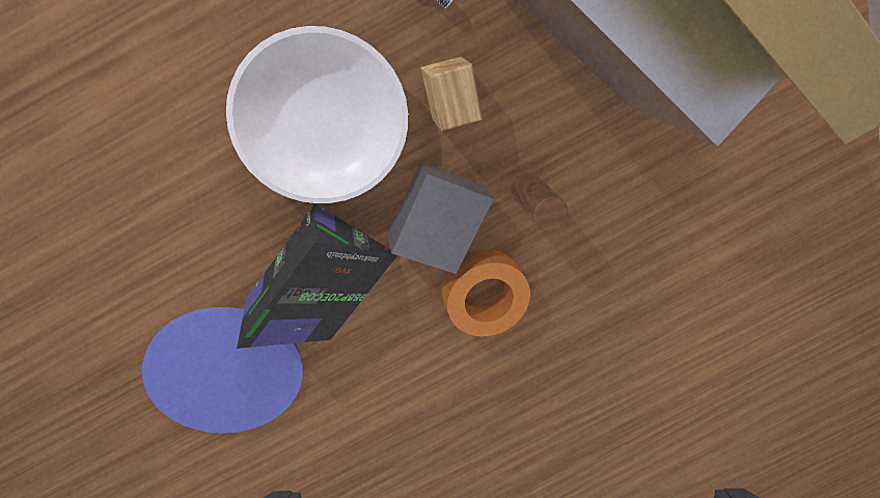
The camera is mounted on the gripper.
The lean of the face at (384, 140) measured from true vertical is 44 deg.
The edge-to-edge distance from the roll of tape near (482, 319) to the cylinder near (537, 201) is 1.4 in.
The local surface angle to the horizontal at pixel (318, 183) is 47 deg.
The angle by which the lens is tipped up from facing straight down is 29 deg.
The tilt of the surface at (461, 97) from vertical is 90 deg.
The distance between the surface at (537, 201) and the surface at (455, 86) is 3.0 in.
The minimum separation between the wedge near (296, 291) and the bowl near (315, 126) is 0.3 in.
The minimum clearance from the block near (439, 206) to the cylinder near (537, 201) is 0.7 in.
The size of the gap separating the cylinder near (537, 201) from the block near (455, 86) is 2.1 in.
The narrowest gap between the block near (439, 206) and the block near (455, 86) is 1.0 in.
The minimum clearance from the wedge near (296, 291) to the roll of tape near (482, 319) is 1.4 in.
